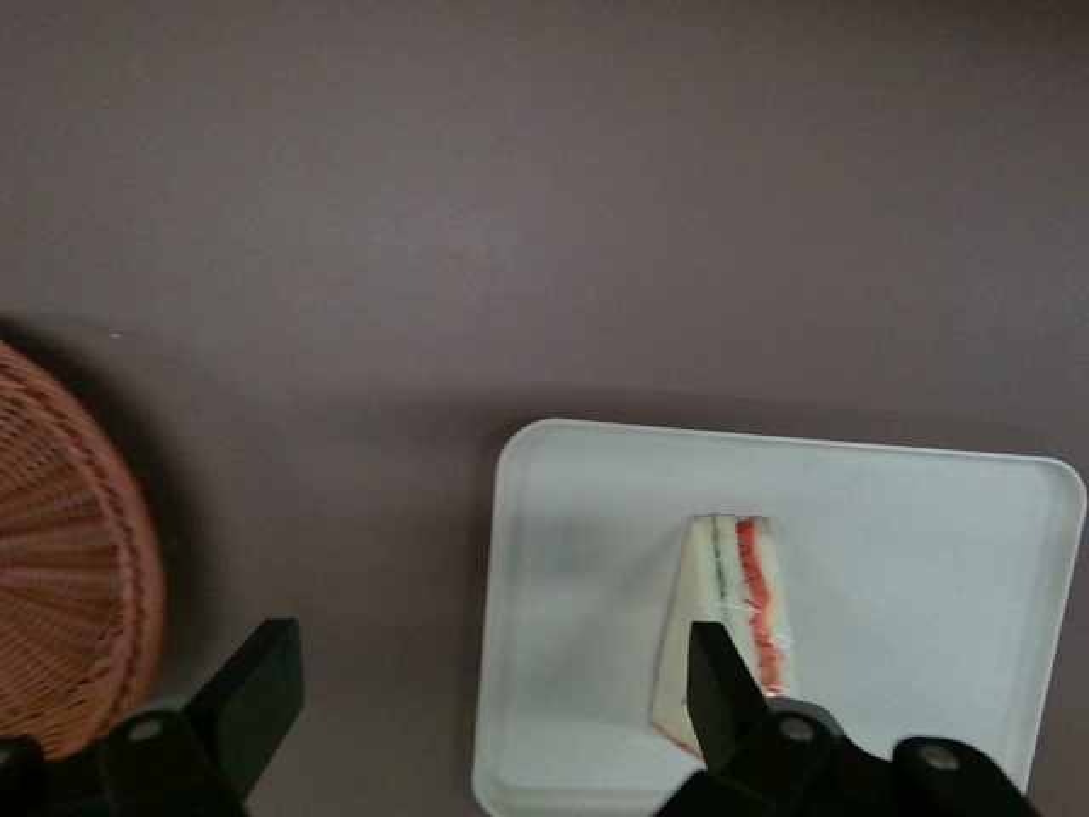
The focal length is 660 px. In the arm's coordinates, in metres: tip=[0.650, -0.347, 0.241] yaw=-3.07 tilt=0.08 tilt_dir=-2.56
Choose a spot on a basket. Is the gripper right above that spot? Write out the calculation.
Basket: at (77, 594)
Going straight down, the gripper lands at: (498, 459)
Gap right in the image ≈ -0.239 m
Gap up in the image ≈ -0.072 m
Image right, in the arm's axes = (cos(yaw), sin(yaw)) = (cos(-3.07), sin(-3.07)) = (-0.997, -0.072)
Image up, in the arm's axes = (-sin(yaw), cos(yaw)) = (0.072, -0.997)
Move = gap right · image right + gap up · image up = -0.239 · (-0.997, -0.072) + (-0.072) · (0.072, -0.997) = (0.233, 0.089) m
Target = tip + move = (0.650, -0.347) + (0.233, 0.089) = (0.883, -0.258) m
Length of the move = √(0.233² + 0.089²) = 0.249 m
Lined up (within 0.02 m)? 0.249 ≥ 0.02, so no
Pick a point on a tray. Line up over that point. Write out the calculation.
Tray: at (579, 647)
Going straight down, the gripper lands at: (498, 459)
Gap right in the image ≈ 0.048 m
Gap up in the image ≈ -0.124 m
Image right, in the arm's axes = (cos(yaw), sin(yaw)) = (cos(-3.07), sin(-3.07)) = (-0.997, -0.072)
Image up, in the arm's axes = (-sin(yaw), cos(yaw)) = (0.072, -0.997)
Move = gap right · image right + gap up · image up = 0.048 · (-0.997, -0.072) + (-0.124) · (0.072, -0.997) = (-0.057, 0.120) m
Target = tip + move = (0.650, -0.347) + (-0.057, 0.120) = (0.593, -0.227) m
Length of the move = √((-0.057)² + 0.120²) = 0.133 m
Lined up before moving (within 0.02 m)? 0.133 ≥ 0.02, so no
